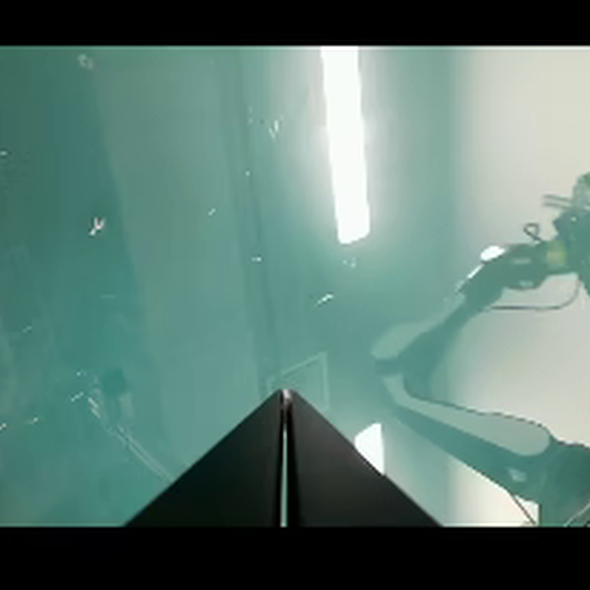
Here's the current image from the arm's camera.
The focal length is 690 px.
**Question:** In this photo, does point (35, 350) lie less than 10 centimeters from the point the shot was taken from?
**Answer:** no

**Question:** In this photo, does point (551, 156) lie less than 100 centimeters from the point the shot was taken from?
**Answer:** yes

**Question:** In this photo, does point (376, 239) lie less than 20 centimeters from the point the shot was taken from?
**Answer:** no

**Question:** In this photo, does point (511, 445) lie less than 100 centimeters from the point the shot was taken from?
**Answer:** yes

